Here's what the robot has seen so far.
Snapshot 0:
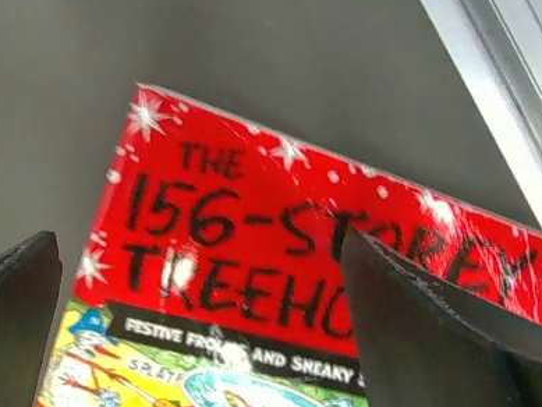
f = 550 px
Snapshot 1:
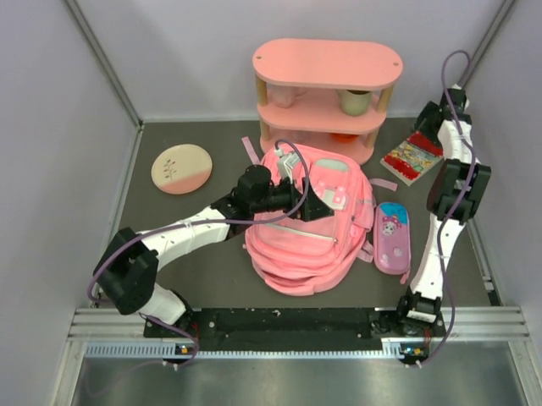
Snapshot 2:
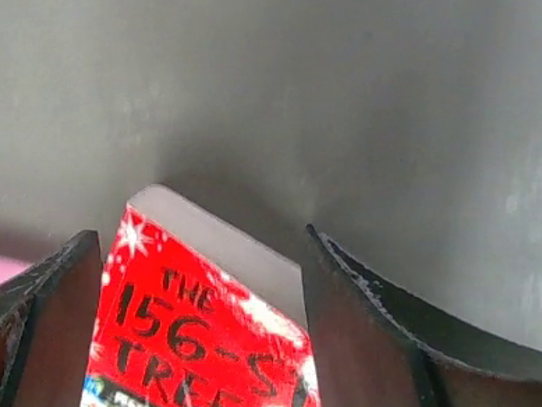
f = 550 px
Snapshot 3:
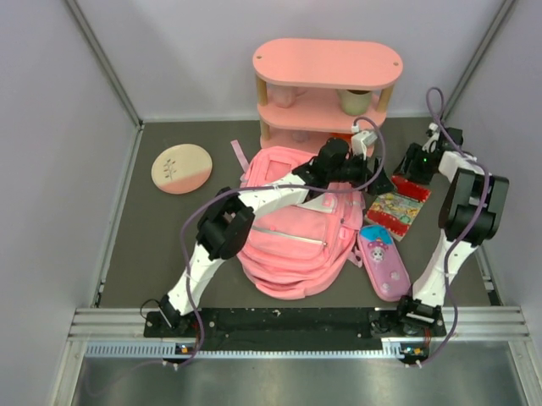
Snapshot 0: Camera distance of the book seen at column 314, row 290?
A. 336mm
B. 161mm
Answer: B. 161mm
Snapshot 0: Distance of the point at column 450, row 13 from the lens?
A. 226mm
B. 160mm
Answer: B. 160mm
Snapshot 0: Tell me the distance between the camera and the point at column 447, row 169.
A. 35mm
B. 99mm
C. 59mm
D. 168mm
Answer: D. 168mm
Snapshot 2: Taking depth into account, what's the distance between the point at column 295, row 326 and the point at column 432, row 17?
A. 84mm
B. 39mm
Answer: A. 84mm
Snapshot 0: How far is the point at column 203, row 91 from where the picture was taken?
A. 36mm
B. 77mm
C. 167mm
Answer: C. 167mm
